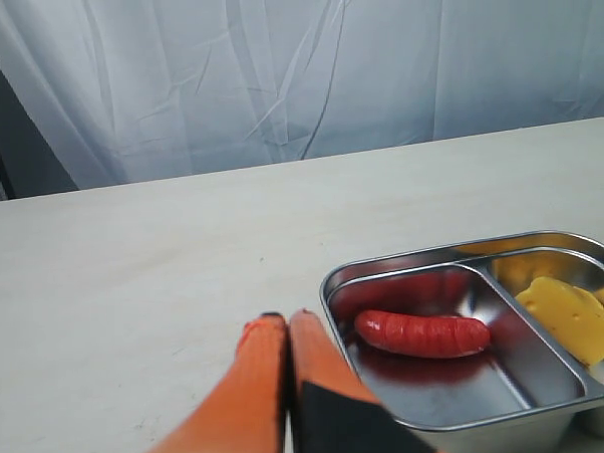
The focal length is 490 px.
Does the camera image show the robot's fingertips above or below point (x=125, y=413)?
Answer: above
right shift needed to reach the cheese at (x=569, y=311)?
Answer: yes
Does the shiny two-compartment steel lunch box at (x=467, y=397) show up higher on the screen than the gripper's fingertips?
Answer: no
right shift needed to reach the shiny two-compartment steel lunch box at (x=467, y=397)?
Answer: yes
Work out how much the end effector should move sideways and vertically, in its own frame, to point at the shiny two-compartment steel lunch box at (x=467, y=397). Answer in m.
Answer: 0.122 metres to the right, 0.155 metres down
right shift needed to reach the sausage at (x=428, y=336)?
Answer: yes
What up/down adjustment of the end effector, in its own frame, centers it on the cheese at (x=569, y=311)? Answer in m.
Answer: 0.105 metres down
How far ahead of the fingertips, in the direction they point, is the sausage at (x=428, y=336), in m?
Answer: 0.196 metres
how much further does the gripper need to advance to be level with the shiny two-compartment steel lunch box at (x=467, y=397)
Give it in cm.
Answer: 16.7 centimetres
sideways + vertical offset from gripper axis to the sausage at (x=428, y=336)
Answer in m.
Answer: 0.102 metres to the right, 0.128 metres down
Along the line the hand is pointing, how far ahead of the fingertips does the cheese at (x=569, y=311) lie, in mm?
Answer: 193 millimetres
